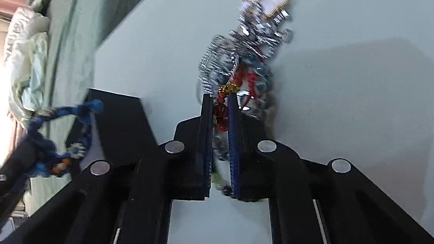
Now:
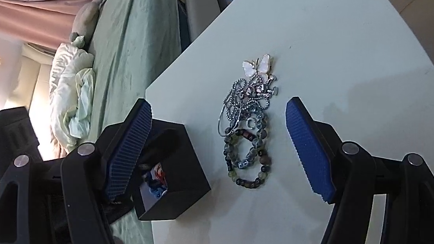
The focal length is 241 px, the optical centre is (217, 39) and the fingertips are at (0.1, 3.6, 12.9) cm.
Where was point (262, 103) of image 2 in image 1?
[264, 51]
